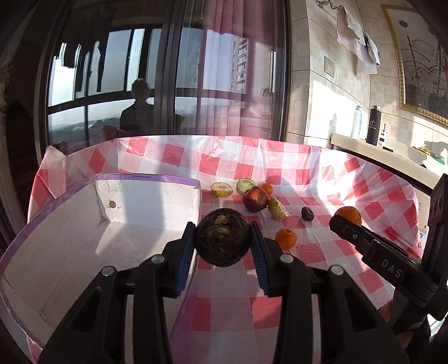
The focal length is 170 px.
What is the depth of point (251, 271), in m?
0.262
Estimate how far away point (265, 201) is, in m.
0.408
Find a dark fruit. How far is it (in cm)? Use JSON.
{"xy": [221, 237], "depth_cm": 10.5}
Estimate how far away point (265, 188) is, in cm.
51.4
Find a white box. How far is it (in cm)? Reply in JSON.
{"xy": [146, 202], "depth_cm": 32.7}
